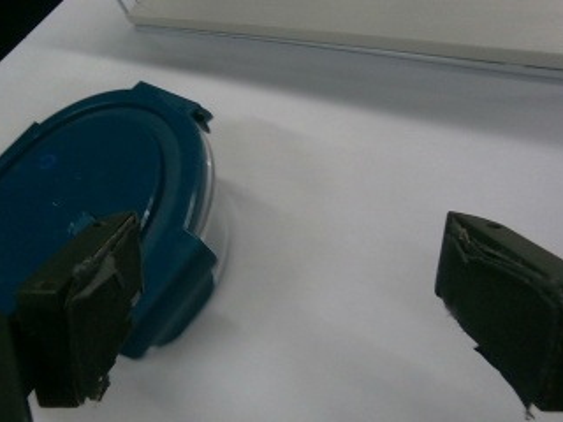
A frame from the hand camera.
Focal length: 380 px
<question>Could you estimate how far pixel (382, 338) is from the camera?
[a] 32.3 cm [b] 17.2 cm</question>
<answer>[b]</answer>
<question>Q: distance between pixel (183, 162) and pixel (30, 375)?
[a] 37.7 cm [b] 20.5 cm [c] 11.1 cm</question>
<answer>[c]</answer>
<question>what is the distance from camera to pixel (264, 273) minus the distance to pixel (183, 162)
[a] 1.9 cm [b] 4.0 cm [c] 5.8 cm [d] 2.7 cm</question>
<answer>[b]</answer>
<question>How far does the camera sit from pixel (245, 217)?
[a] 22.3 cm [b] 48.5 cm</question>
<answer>[a]</answer>
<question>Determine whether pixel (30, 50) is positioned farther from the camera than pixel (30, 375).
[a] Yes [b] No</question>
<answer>[a]</answer>
